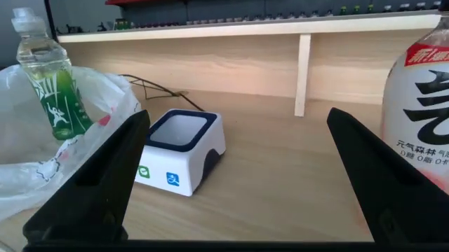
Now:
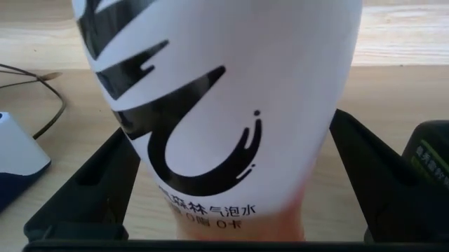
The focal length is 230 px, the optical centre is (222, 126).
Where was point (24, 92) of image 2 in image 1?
[169, 103]
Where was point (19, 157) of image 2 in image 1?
[219, 141]
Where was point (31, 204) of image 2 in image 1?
[226, 171]
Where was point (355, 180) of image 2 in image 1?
on the gripper
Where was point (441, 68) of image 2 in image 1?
out of view
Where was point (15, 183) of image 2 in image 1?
[216, 157]
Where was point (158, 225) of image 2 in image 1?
[322, 192]
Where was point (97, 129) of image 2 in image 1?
[243, 132]
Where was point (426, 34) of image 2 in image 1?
out of view
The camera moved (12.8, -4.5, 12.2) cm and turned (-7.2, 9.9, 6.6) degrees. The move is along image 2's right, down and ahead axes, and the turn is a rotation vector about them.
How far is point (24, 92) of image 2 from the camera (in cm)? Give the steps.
In image 1: (169, 103)
Lens distortion: small
With the camera's turn undone = (169, 103) rotated by (7.2, -9.9, -6.6) degrees = (119, 80)
Disparity in x = 119 − 24 = 95 px
Pixels from centre = 119 − 222 = -103 px
Depth = (focal length × move right − pixels from centre × move ahead) ÷ disparity = (230 × 12.8 − (-103) × 12.2) ÷ 95 = (2944 − (-1256.6)) ÷ 95 = 4200.6 ÷ 95 = 44.2 cm
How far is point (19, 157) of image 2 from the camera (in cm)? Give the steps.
In image 1: (219, 141)
Lens distortion: small
With the camera's turn undone = (219, 141) rotated by (7.2, -9.9, -6.6) degrees = (179, 115)
Disparity in x = 179 − 19 = 160 px
Pixels from centre = 179 − 222 = -43 px
Depth = (focal length × move right − pixels from centre × move ahead) ÷ disparity = (230 × 12.8 − (-43) × 12.2) ÷ 160 = (2944 − (-524.6)) ÷ 160 = 3468.6 ÷ 160 = 21.7 cm
